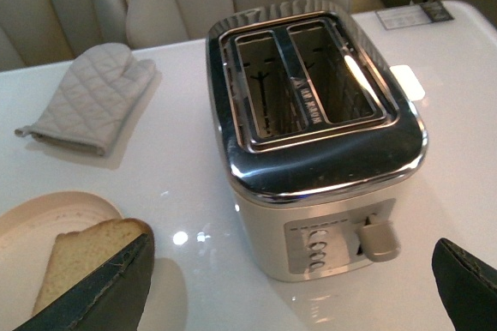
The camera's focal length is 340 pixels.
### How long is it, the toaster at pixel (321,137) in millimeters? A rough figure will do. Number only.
292

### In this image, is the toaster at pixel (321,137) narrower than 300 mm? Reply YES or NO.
YES

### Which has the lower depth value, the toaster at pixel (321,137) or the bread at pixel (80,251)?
toaster

